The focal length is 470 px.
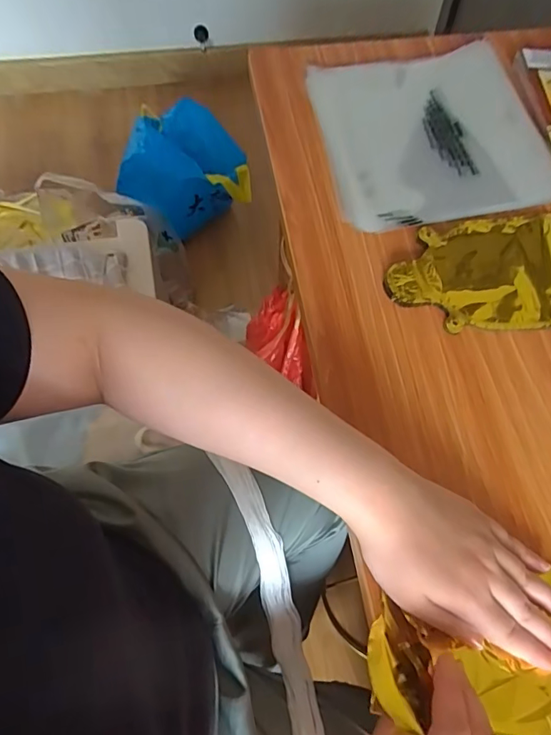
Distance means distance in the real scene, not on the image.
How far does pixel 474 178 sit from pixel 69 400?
41.4 centimetres

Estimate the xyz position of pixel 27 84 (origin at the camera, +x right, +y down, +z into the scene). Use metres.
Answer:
(-0.761, -0.851, 1.673)

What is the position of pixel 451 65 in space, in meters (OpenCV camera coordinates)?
(0.182, -0.299, 0.525)

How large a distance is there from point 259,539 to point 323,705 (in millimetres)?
201

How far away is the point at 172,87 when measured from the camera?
169.5 cm

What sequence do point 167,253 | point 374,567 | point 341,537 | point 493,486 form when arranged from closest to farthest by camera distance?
1. point 374,567
2. point 493,486
3. point 341,537
4. point 167,253

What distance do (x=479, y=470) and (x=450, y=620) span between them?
4.66 inches

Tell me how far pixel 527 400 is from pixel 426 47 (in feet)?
1.360

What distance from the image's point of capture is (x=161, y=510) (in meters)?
0.517

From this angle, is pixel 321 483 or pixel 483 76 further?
pixel 483 76

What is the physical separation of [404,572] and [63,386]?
0.248 metres

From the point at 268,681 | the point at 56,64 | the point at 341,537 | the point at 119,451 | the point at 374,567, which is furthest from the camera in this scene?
the point at 56,64

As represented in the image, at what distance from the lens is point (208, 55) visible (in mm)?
1644

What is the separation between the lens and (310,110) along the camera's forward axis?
0.510 metres

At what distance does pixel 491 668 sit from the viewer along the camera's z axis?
0.278 m

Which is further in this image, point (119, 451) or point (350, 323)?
point (119, 451)

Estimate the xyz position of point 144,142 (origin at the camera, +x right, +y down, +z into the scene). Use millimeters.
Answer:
(-340, -571, 1376)

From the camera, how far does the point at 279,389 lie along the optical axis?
316 millimetres

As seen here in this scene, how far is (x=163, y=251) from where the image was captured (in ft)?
4.071

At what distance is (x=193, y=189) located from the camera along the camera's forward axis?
1.278 metres

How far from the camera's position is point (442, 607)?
272mm

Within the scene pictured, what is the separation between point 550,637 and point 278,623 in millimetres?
356

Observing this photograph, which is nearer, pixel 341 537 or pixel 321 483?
pixel 321 483
